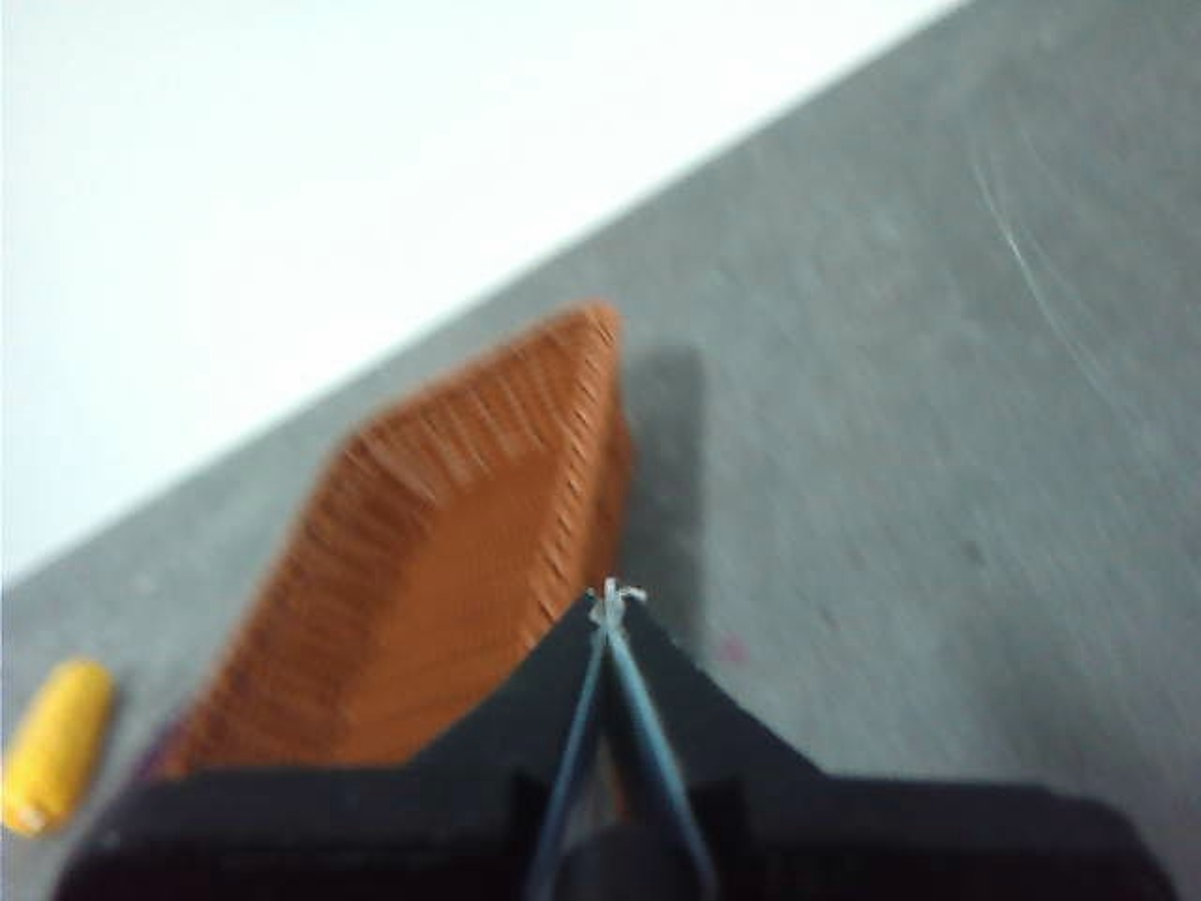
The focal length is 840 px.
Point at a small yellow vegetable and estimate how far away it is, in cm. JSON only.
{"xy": [57, 746], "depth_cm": 51.4}
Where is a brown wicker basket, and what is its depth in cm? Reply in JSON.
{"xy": [436, 565], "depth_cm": 44.1}
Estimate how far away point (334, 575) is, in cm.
41.2
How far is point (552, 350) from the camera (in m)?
0.462
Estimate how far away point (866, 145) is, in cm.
57.2
